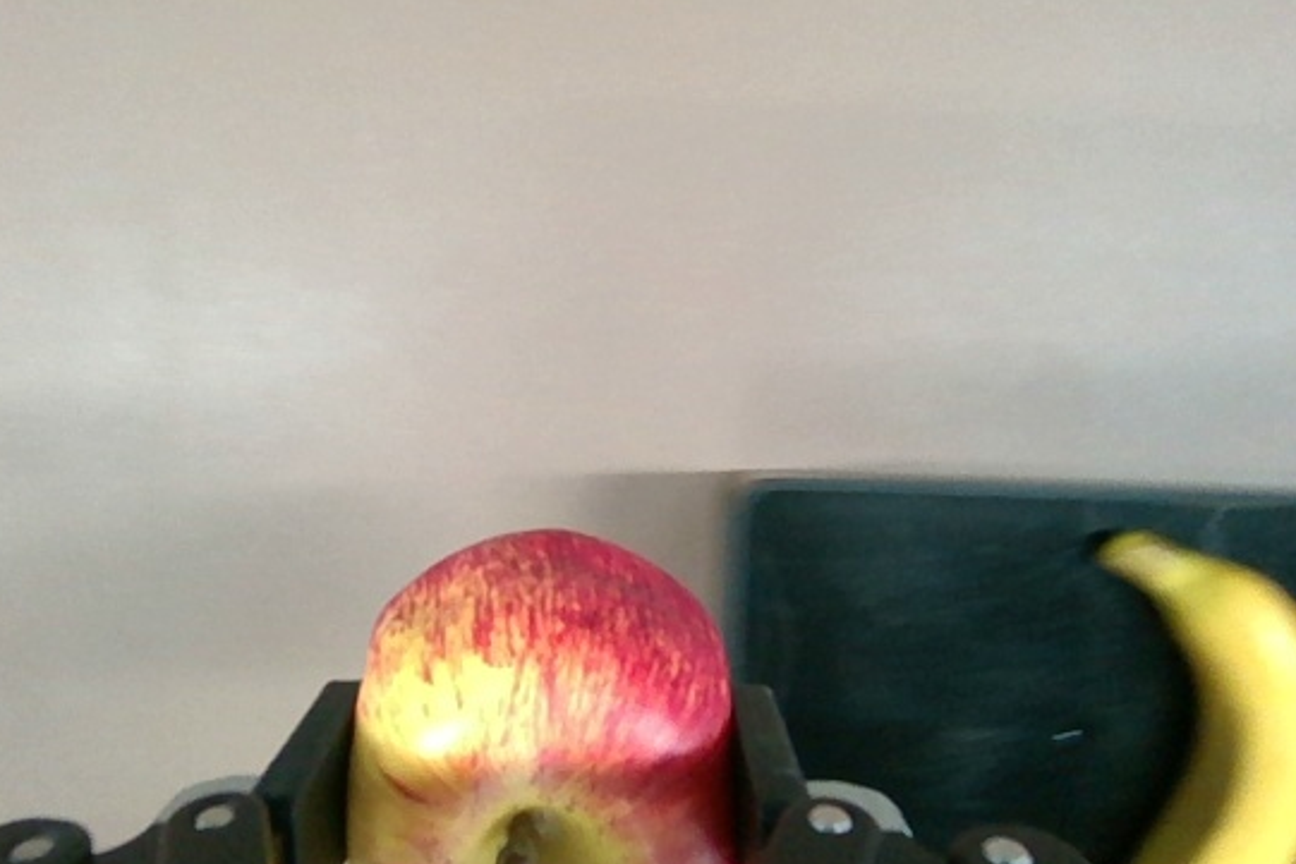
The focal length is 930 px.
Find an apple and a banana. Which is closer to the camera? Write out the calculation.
Apple: at (540, 822), depth ≈ 13.6 cm
Banana: at (1222, 858), depth ≈ 35.2 cm
Depths: 13.6 < 35.2
Answer: apple
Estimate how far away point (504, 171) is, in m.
0.381
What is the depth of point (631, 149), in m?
0.379
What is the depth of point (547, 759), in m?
0.127
